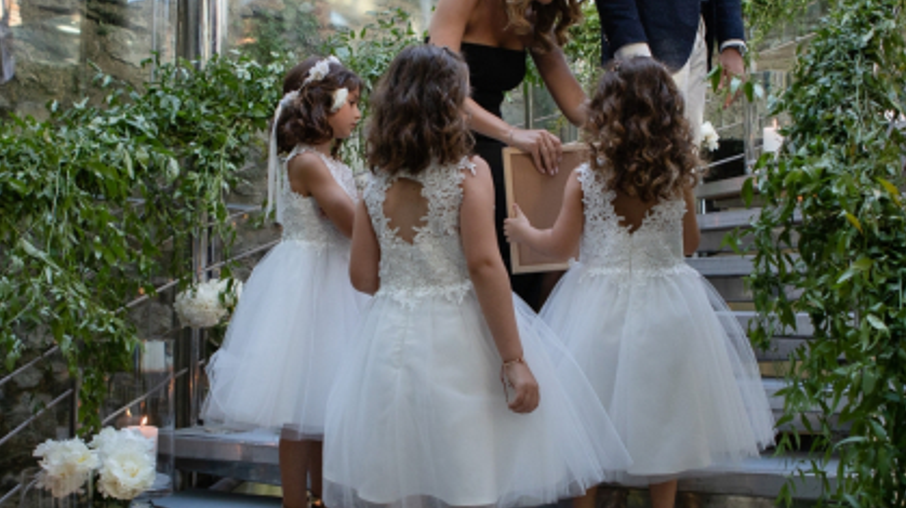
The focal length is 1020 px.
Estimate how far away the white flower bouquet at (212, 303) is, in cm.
366.0
